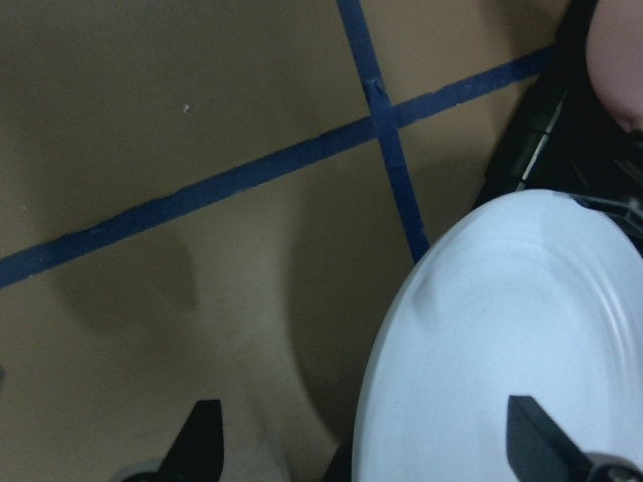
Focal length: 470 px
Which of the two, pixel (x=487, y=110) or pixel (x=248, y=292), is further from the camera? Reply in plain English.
When pixel (x=487, y=110) and pixel (x=248, y=292) are compared by camera distance, the farther is pixel (x=487, y=110).
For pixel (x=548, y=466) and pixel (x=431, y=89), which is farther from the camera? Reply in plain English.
Comparing how far pixel (x=548, y=466) and pixel (x=431, y=89) are from the camera, the farther is pixel (x=431, y=89).
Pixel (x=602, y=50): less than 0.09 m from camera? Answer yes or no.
No
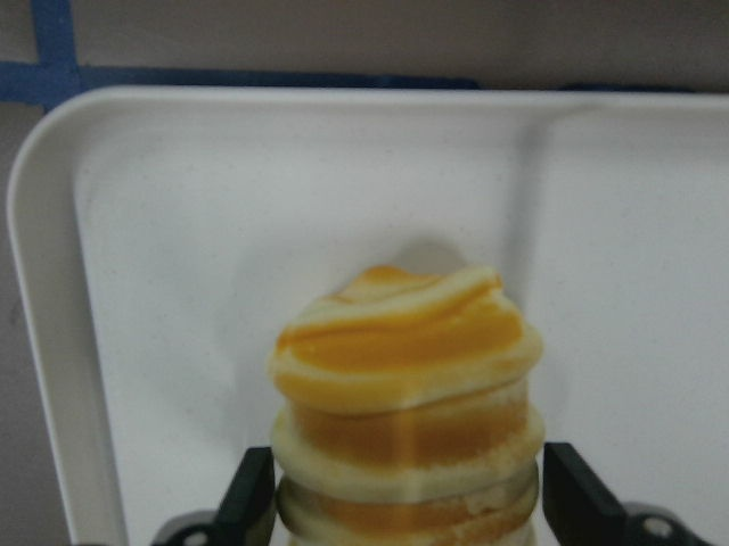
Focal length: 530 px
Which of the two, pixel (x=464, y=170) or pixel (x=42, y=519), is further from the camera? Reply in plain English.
When pixel (x=464, y=170) and pixel (x=42, y=519) are compared by camera distance, the farther is pixel (x=42, y=519).
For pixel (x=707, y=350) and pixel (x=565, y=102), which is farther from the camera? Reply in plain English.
Comparing how far pixel (x=707, y=350) and pixel (x=565, y=102) are from the camera, the farther is pixel (x=707, y=350).
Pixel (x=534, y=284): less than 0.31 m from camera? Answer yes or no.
Yes
